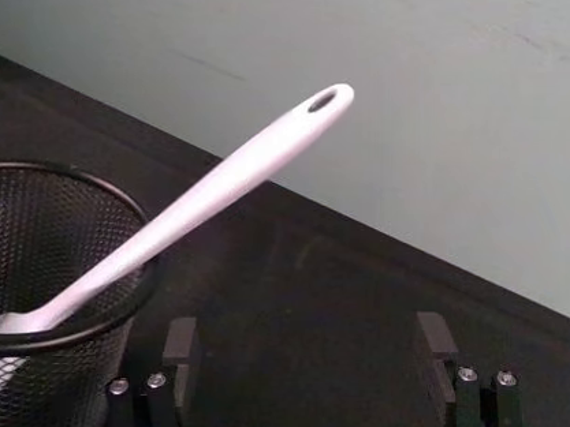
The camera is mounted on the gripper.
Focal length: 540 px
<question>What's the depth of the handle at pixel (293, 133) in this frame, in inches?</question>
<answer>6.5 inches</answer>
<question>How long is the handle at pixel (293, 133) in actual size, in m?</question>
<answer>0.130 metres</answer>
